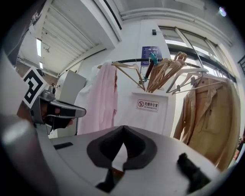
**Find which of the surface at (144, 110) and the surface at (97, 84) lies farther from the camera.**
The surface at (144, 110), I'd say.

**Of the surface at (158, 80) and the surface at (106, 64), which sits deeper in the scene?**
I think the surface at (158, 80).

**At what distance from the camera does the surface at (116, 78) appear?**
It's roughly 21.8 inches from the lens.

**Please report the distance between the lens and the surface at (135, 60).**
16.7 inches from the camera.

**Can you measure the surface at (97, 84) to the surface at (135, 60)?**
It's about 15.4 inches.

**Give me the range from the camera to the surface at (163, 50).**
The depth is 25.1 inches.

